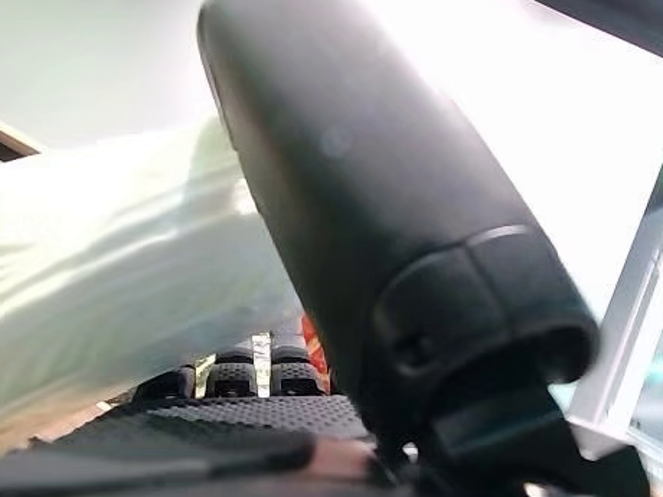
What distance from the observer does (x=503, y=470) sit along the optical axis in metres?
0.057

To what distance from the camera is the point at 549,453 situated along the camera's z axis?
5.8 cm

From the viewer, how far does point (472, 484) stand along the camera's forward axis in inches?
2.23

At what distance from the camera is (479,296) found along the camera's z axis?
0.054 metres

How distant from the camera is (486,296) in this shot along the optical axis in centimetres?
5.4

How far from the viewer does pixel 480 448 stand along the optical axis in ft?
0.183

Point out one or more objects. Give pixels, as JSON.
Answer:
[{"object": "cabbage", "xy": [38, 284]}]
